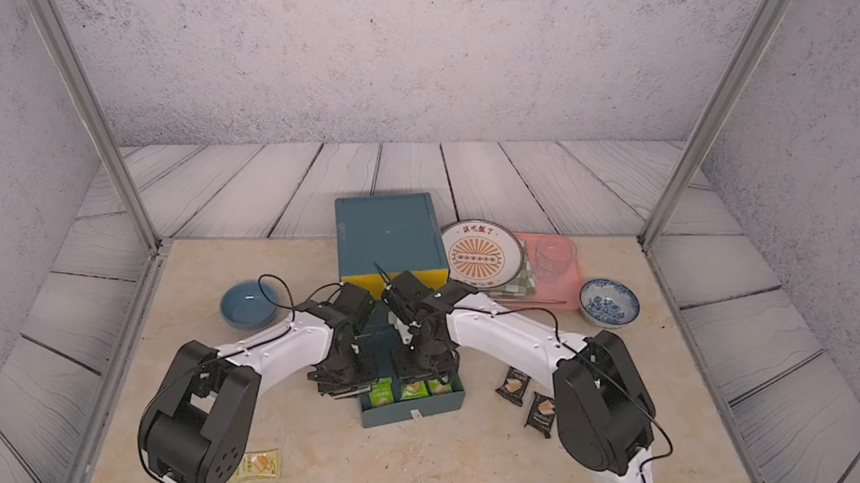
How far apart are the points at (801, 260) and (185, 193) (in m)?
1.16
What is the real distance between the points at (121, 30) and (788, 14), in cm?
110.9
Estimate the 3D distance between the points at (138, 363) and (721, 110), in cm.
122.2
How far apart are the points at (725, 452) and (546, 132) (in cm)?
67.0
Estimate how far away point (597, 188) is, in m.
1.17
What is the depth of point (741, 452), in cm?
95.1
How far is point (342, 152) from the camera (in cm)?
109.9
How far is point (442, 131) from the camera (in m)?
1.06
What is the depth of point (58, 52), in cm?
89.9
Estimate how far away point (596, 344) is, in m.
0.57
